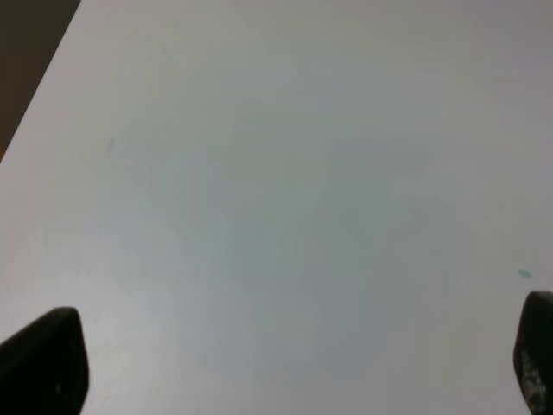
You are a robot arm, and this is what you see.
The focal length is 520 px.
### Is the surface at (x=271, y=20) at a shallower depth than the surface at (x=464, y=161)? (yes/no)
No

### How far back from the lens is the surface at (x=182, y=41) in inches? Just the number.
18.8

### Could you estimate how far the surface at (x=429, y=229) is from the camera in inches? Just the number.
15.2

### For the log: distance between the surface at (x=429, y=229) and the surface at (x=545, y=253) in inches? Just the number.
3.3

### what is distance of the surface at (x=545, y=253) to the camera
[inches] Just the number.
14.9

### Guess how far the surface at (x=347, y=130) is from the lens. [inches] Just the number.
17.0

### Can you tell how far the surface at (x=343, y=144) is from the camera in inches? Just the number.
16.7

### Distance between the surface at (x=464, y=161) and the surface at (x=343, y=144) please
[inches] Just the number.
3.8

